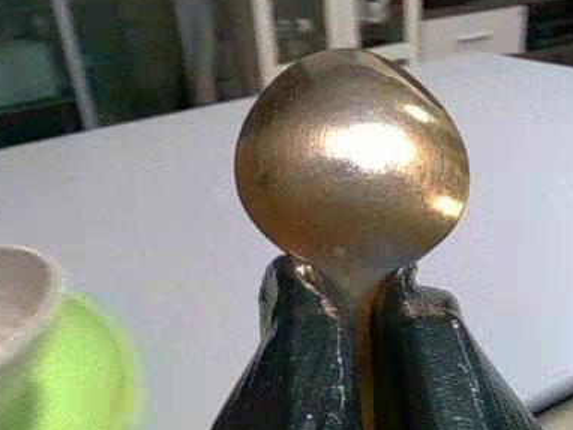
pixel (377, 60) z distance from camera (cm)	12.3
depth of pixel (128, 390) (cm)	27.1
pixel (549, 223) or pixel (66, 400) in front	pixel (66, 400)
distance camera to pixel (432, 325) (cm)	7.4
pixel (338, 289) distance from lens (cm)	9.5
